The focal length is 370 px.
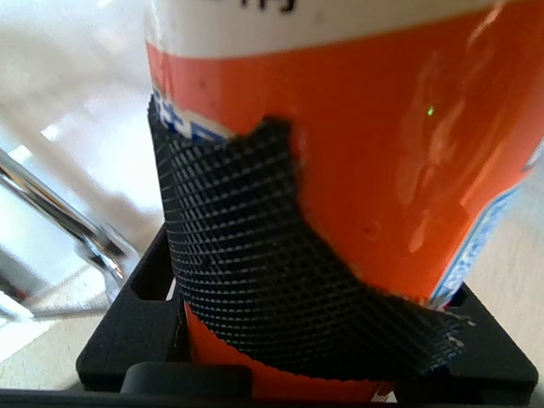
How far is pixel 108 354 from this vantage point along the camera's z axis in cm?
7.5

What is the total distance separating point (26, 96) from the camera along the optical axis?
0.322 meters

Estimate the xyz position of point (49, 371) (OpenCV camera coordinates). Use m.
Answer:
(-0.271, 0.204, 0.434)

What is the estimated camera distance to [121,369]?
7.2cm

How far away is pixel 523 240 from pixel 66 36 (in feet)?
1.486

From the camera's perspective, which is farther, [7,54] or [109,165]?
[109,165]

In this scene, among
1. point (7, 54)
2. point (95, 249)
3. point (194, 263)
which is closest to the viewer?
point (194, 263)

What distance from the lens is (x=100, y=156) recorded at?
0.385 meters

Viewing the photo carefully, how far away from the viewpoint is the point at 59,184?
37.7 cm

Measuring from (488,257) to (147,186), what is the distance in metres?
0.366

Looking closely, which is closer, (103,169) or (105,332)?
(105,332)

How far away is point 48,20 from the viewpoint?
0.981 ft

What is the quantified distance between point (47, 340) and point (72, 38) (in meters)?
0.376

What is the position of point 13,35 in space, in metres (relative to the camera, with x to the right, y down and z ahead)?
(-0.211, -0.138, 0.293)

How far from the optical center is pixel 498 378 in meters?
0.076

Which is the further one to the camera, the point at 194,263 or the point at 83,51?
the point at 83,51

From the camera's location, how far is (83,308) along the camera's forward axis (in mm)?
478

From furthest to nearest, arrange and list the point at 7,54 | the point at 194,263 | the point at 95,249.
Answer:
the point at 95,249, the point at 7,54, the point at 194,263

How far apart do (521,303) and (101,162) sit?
0.422m

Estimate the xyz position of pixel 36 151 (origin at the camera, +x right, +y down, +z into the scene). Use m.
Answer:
(-0.230, -0.051, 0.352)

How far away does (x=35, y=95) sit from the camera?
0.325 m

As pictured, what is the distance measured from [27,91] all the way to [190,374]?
13.81 inches

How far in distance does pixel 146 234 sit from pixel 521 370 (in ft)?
1.431
